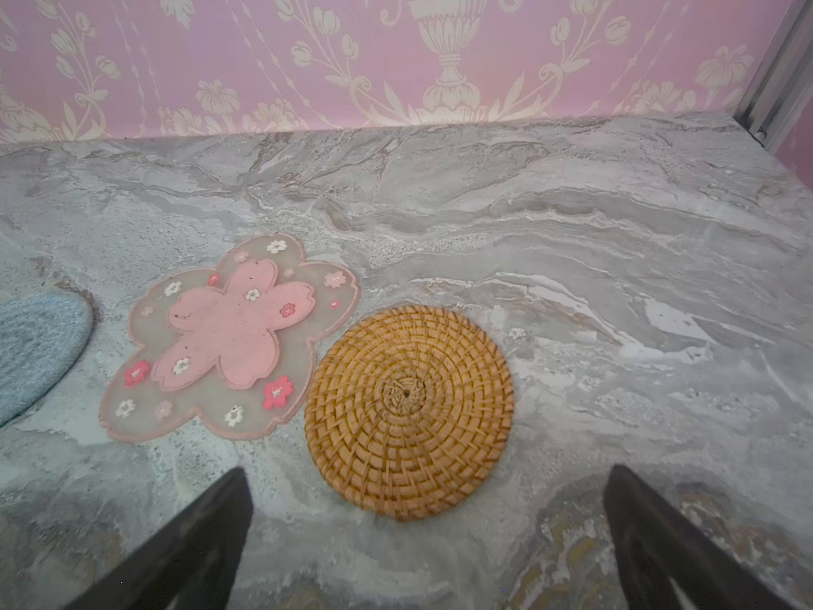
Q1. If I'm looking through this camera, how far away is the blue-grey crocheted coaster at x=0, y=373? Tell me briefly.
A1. Looks like 218 millimeters.

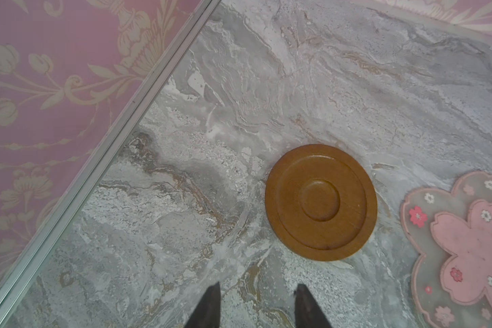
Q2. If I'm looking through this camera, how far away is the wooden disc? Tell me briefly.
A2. Looks like 234 millimeters.

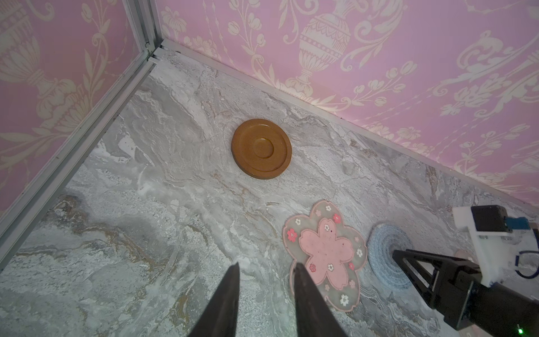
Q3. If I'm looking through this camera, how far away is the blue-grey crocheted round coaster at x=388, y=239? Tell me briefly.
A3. Looks like 351 millimeters.

